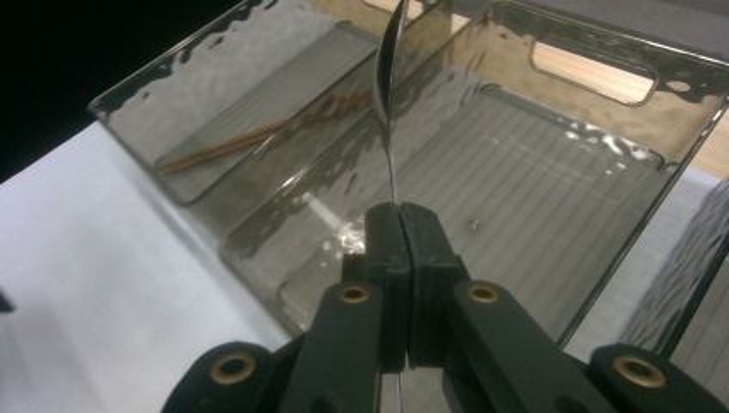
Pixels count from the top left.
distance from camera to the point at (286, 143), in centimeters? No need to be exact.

24 cm

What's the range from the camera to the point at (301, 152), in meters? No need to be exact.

0.26 m

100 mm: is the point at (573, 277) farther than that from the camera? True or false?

True

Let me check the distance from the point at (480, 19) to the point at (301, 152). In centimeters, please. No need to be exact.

16 cm

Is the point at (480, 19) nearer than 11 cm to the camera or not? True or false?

False

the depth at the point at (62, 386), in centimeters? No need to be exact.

25 cm

